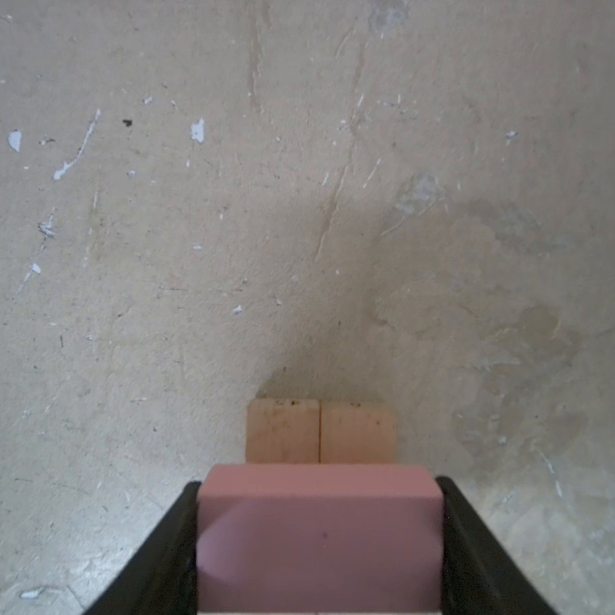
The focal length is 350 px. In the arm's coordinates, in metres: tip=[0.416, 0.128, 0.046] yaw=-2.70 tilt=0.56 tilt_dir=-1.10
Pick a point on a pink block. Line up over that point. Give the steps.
Pink block: at (291, 534)
Going straight down, the gripper lands at: (308, 503)
Offset right in the picture: about -0.004 m
Offset up in the picture: about -0.002 m
Picture right, in the arm's axes = (cos(yaw), sin(yaw)) = (cos(-2.70), sin(-2.70)) = (-0.904, -0.427)
Picture up, in the arm's axes = (-sin(yaw), cos(yaw)) = (0.427, -0.904)
Move = offset right * picture right + offset up * picture up = -0.004 * (-0.904, -0.427) + (-0.002) * (0.427, -0.904) = (0.003, 0.004) m
Target = tip + move = (0.416, 0.128) + (0.003, 0.004) = (0.419, 0.132) m
Length of the move = sqrt(0.003^2 + 0.004^2) = 0.005 m
Lined up to begin with (within 0.02 m)? 0.005 < 0.02, so yes
